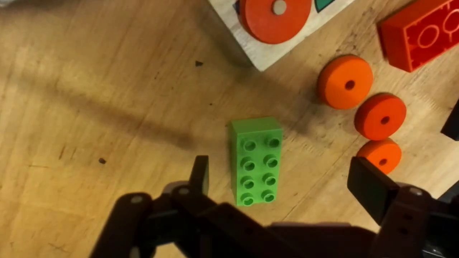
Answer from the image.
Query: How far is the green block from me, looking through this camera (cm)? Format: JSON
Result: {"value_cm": 17.8}
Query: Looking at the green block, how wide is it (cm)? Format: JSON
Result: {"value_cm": 3.3}
